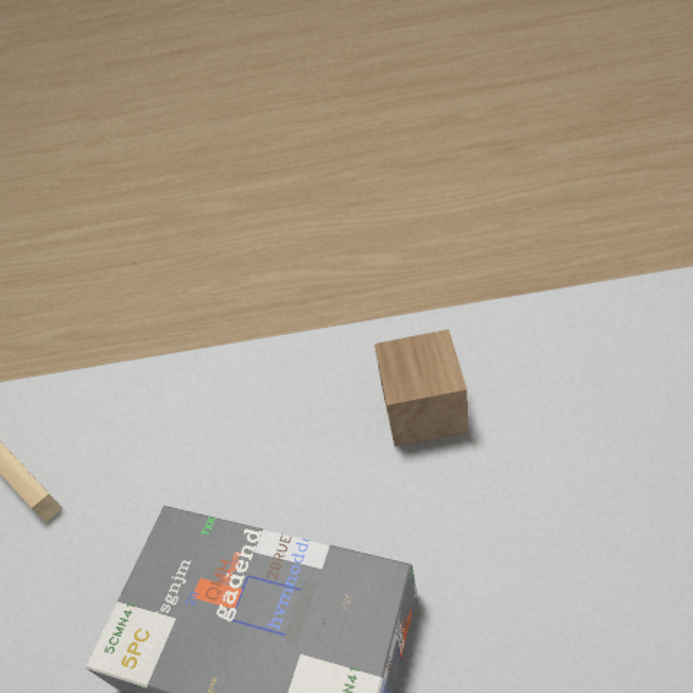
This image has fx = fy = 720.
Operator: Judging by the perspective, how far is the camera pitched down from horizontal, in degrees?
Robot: 50
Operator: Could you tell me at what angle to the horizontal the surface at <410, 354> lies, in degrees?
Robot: 0
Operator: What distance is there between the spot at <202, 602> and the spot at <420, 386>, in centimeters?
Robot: 13.2
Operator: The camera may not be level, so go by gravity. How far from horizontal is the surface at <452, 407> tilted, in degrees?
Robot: 90
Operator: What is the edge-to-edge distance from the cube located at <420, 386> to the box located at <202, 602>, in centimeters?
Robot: 6.8
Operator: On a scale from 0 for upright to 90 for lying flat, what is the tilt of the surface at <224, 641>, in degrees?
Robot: 90
